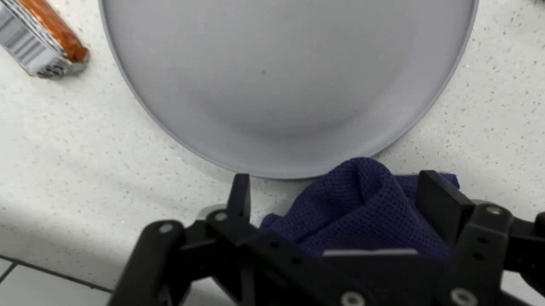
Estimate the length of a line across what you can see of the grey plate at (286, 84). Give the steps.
Real span ≈ 24.6 cm
Opposite edges: (131, 89), (442, 89)
Span in pixels = 442 − 131 = 311 px
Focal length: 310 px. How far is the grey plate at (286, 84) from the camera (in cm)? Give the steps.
Distance = focal length × real span ÷ span in pixels = 310 × 24.6 ÷ 311 = 24.5 cm
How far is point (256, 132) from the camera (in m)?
0.277
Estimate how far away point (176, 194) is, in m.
0.309
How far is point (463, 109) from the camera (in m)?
0.275
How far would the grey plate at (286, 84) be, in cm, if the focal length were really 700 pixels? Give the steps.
Distance = focal length × real span ÷ span in pixels = 700 × 24.6 ÷ 311 = 55.4 cm
